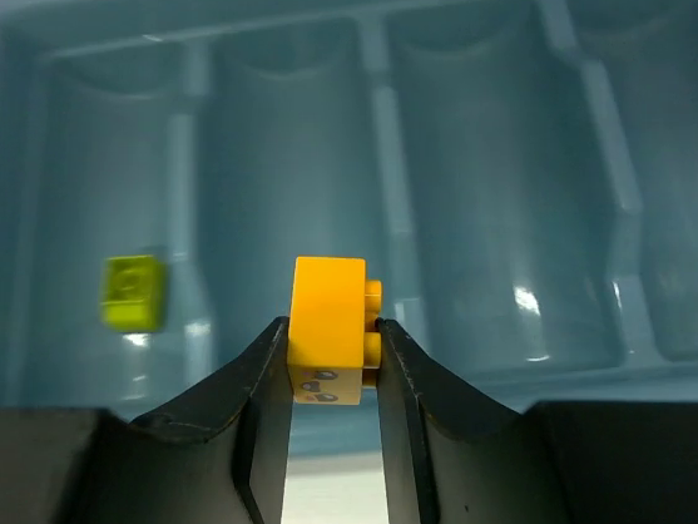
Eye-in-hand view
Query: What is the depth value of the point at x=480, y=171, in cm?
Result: About 34.3 cm.
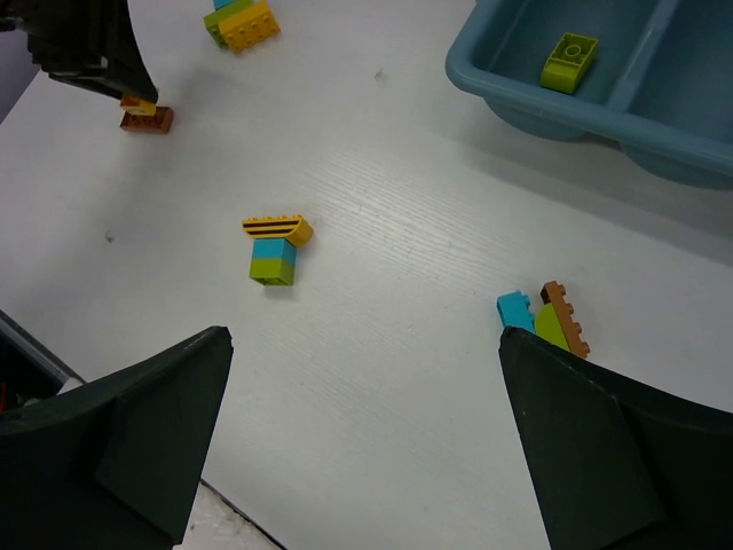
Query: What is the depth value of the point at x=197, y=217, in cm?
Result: About 49.3 cm.
